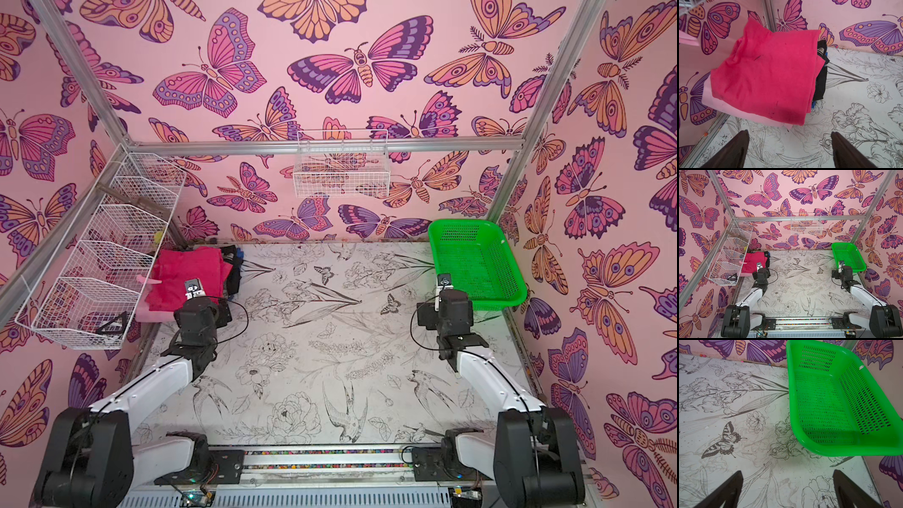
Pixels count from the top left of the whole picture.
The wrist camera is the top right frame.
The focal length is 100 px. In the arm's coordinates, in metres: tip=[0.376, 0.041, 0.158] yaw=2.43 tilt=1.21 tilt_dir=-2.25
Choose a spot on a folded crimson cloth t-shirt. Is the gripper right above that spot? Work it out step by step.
Folded crimson cloth t-shirt: at (768, 72)
Going straight down, the gripper lands at: (796, 159)
Gap right in the image ≈ -0.051 m
Gap up in the image ≈ 0.134 m
Image right, in the arm's axes = (cos(yaw), sin(yaw)) = (cos(2.43), sin(2.43)) = (-0.757, 0.653)
Image up, in the arm's axes = (-sin(yaw), cos(yaw)) = (-0.653, -0.757)
Move = gap right · image right + gap up · image up = -0.051 · (-0.757, 0.653) + 0.134 · (-0.653, -0.757) = (-0.049, -0.135) m
New position = tip + move = (0.376, 0.041) + (-0.049, -0.135) = (0.327, -0.094) m
Length of the move = √((-0.049)² + (-0.135)²) = 0.144 m
Lined up (within 0.02 m)? 0.144 ≥ 0.02, so no
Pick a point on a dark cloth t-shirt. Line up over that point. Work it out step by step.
Dark cloth t-shirt: at (820, 83)
Going straight down, the gripper lands at: (796, 159)
Gap right in the image ≈ 0.075 m
Gap up in the image ≈ 0.153 m
Image right, in the arm's axes = (cos(yaw), sin(yaw)) = (cos(2.43), sin(2.43)) = (-0.757, 0.653)
Image up, in the arm's axes = (-sin(yaw), cos(yaw)) = (-0.653, -0.757)
Move = gap right · image right + gap up · image up = 0.075 · (-0.757, 0.653) + 0.153 · (-0.653, -0.757) = (-0.157, -0.067) m
New position = tip + move = (0.376, 0.041) + (-0.157, -0.067) = (0.219, -0.026) m
Length of the move = √((-0.157)² + (-0.067)²) = 0.171 m
Lined up already (within 0.02 m)? 0.171 ≥ 0.02, so no
